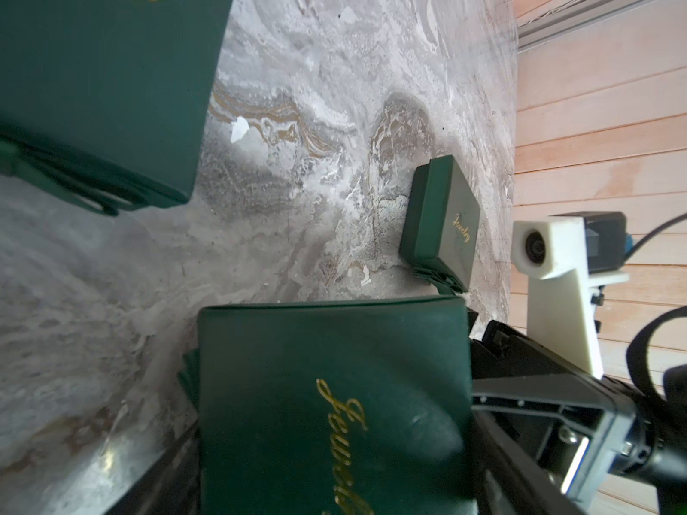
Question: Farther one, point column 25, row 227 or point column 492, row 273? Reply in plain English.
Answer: Point column 492, row 273 is the farther one.

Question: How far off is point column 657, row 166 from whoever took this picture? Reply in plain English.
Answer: It's roughly 50.6cm from the lens.

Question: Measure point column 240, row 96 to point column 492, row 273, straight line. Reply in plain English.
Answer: Somewhere around 46.0cm.

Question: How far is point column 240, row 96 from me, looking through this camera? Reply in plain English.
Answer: Roughly 12.9cm.

